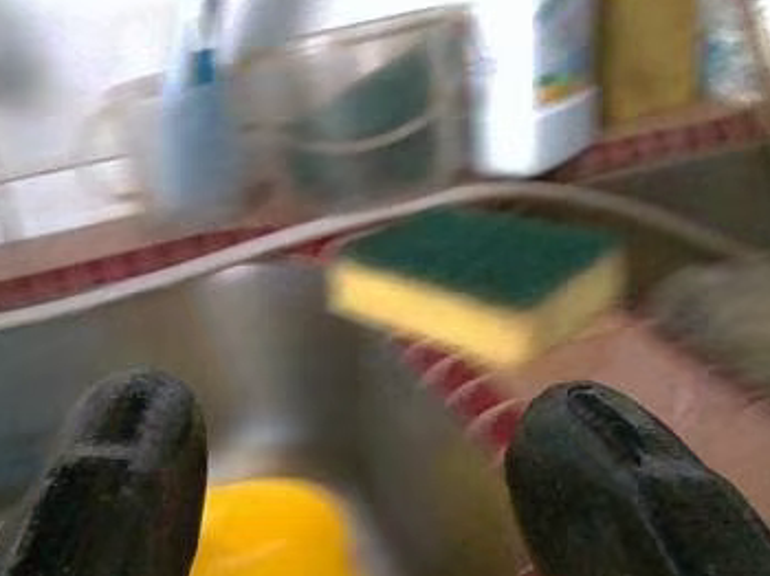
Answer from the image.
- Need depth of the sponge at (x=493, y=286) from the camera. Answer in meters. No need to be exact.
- I'd estimate 0.34 meters.
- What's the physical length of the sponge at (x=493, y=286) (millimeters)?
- 111 millimeters or so.
